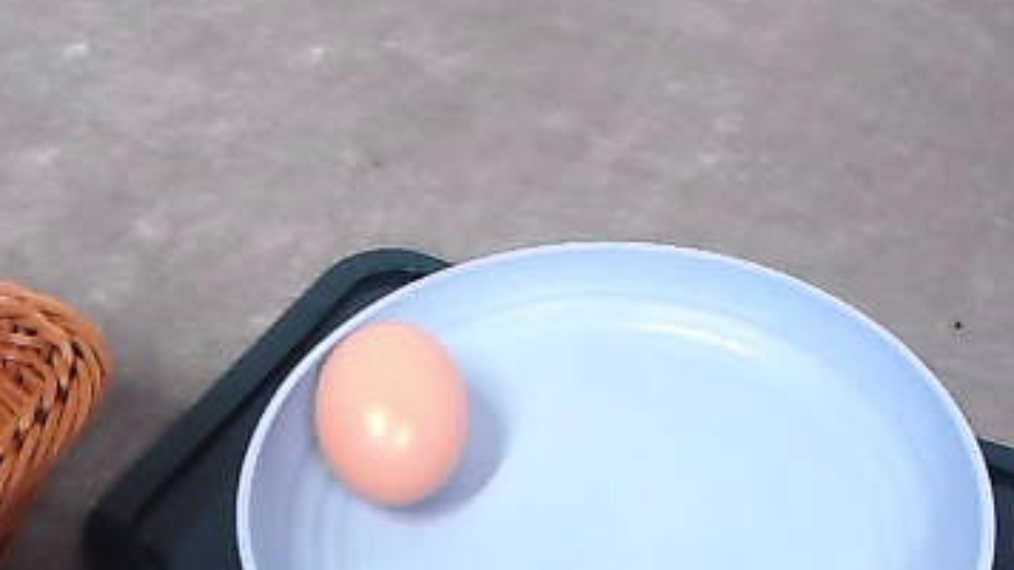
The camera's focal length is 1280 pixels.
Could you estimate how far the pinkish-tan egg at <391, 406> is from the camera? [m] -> 0.346 m from the camera.
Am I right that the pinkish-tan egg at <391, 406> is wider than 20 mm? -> Yes
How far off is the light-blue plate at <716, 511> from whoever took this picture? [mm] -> 364 mm.
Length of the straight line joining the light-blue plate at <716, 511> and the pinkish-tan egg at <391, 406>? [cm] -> Around 9.6 cm, point to point.
